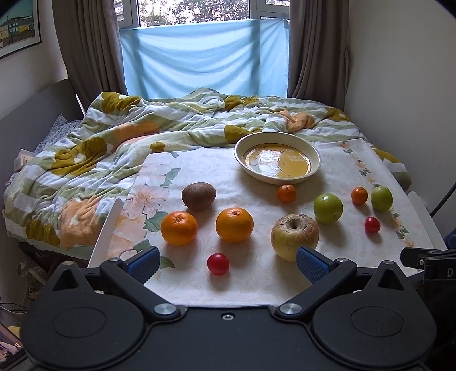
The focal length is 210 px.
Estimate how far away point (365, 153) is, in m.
0.509
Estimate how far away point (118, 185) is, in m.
0.733
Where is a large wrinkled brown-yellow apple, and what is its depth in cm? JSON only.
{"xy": [293, 231], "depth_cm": 27.6}
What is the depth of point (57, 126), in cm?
100.0
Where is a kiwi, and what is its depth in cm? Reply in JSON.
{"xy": [198, 196], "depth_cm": 36.7}
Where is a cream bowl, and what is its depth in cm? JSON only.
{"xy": [250, 141], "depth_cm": 51.5}
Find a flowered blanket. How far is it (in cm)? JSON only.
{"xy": [59, 201], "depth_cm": 67.4}
